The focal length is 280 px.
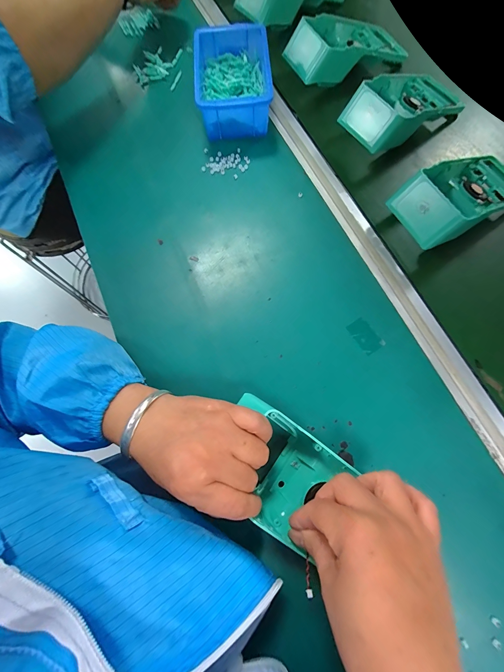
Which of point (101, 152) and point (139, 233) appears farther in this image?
point (101, 152)

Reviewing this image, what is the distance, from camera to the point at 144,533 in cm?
17.4

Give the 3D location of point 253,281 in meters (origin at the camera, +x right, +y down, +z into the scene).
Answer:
(0.001, -0.065, 0.327)

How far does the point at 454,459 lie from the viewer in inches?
10.58

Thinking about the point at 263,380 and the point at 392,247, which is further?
the point at 392,247

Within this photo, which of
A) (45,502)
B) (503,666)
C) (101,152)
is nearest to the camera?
(45,502)

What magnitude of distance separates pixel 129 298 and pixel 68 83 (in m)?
0.32

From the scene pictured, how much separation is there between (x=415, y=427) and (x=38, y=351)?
14.58 inches

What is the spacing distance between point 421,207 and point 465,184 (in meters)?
0.09

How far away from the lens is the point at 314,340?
309 mm

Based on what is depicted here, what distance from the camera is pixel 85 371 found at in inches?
9.37

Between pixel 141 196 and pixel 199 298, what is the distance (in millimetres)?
186

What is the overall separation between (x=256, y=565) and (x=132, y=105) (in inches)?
23.69

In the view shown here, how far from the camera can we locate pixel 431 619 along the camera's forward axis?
0.15 m

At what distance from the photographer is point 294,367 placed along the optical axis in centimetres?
30.1

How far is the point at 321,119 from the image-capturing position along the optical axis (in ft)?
1.34

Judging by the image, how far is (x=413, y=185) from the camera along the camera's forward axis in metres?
0.32

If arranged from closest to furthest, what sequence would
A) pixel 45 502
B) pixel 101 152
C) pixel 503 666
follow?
pixel 45 502, pixel 503 666, pixel 101 152

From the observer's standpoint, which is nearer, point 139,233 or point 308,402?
point 308,402

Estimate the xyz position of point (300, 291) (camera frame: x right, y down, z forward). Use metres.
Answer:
(0.058, -0.052, 0.326)

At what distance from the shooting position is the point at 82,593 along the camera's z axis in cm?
15.2

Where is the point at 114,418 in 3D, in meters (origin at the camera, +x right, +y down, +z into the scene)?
(-0.116, 0.069, 0.233)

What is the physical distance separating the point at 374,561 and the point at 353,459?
0.393 ft
